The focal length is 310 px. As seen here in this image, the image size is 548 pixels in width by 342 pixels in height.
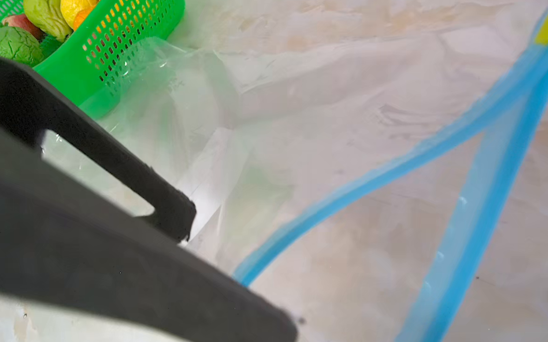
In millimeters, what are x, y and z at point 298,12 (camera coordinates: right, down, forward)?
(20, -152, 349)

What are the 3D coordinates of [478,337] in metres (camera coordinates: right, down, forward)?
(0.101, 0.081, 0.185)

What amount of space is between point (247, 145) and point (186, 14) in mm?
229

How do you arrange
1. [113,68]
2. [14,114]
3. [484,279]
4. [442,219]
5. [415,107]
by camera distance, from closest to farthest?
[14,114] < [484,279] < [442,219] < [415,107] < [113,68]

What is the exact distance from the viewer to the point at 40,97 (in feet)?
0.28

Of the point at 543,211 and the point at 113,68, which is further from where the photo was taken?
the point at 113,68

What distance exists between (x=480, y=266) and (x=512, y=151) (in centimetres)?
7.0

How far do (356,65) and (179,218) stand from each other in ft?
0.76

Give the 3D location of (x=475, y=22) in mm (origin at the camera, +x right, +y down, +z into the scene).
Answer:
(148, -105, 293)

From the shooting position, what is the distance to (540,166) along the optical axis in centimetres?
22.6

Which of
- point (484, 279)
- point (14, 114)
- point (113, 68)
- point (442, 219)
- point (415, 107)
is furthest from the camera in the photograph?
point (113, 68)

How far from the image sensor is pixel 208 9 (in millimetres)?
393

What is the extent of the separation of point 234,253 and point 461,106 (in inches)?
7.16

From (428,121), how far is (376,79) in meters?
0.06

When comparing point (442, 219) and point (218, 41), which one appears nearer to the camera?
point (442, 219)

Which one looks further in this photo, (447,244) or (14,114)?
(447,244)

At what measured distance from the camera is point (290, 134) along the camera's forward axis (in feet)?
0.90

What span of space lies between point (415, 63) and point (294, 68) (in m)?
0.09

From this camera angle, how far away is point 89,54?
0.28m

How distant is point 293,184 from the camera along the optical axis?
0.25 m

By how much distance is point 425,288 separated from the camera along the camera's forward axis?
196 mm

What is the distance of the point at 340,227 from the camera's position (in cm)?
22.6

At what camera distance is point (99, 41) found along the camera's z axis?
28.3 centimetres
